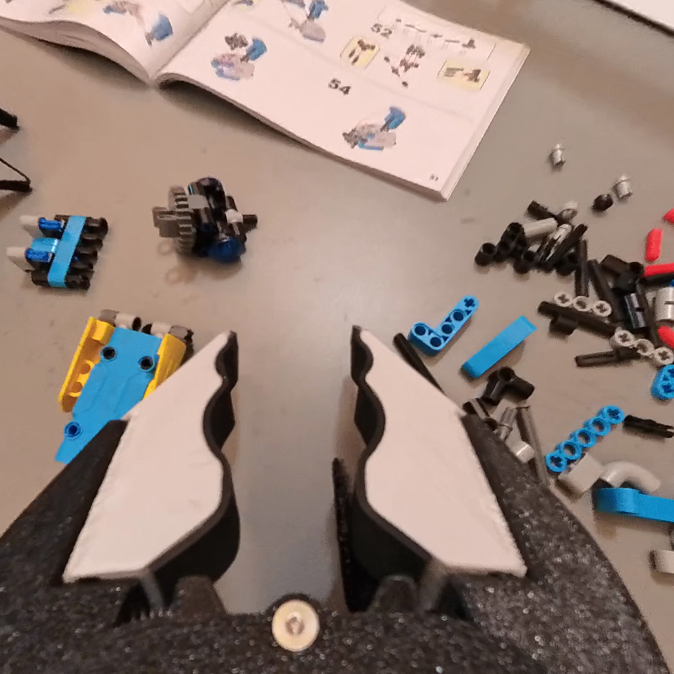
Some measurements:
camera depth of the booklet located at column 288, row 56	23.8 cm.
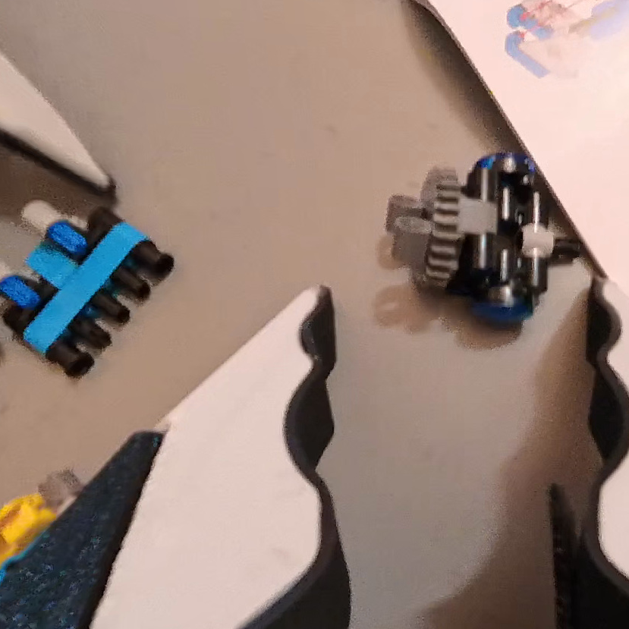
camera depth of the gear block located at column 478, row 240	13.5 cm.
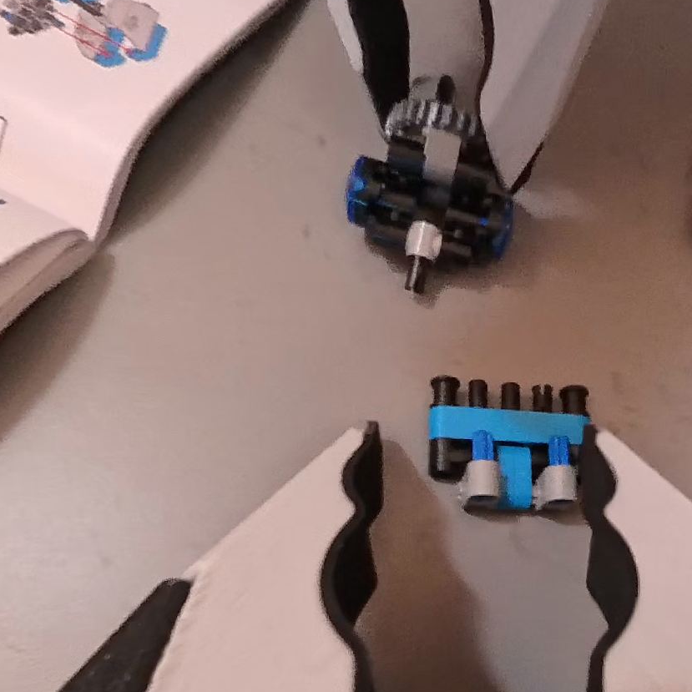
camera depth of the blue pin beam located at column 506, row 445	15.2 cm.
